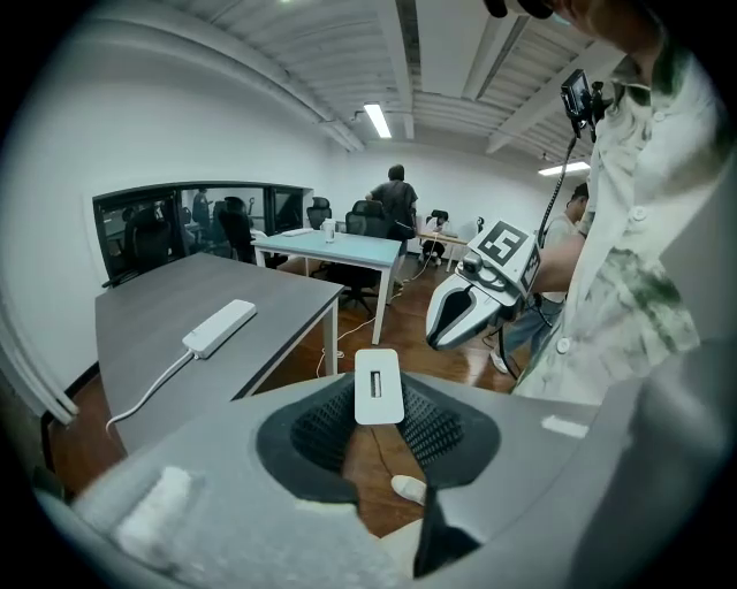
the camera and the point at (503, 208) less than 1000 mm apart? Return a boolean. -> false
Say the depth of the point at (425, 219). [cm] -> 345.3 cm
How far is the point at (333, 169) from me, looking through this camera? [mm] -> 3375 mm
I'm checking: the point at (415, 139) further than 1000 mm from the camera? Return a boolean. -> true
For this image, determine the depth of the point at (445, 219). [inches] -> 113.3 in
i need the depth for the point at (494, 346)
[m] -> 1.395 m
